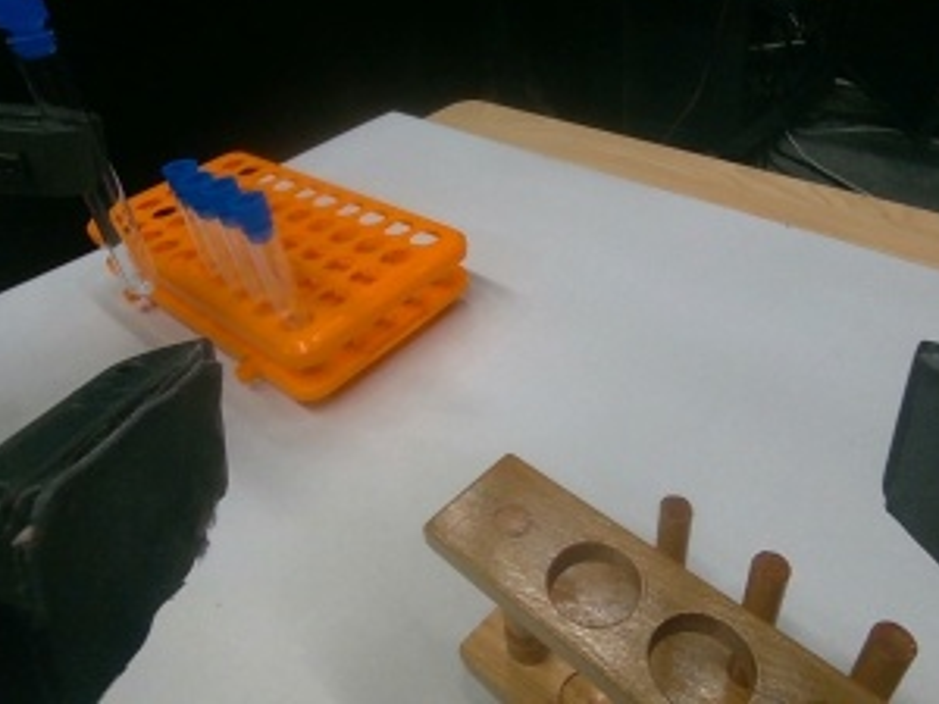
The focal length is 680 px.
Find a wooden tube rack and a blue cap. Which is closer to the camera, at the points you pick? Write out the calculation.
Wooden tube rack: at (611, 630), depth ≈ 15.6 cm
Blue cap: at (17, 7), depth ≈ 21.5 cm
Depths: 15.6 < 21.5
Closer to the camera: wooden tube rack
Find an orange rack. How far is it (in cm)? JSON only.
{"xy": [377, 258], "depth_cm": 36.9}
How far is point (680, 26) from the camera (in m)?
1.430
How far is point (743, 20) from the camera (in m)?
1.442
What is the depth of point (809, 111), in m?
1.938
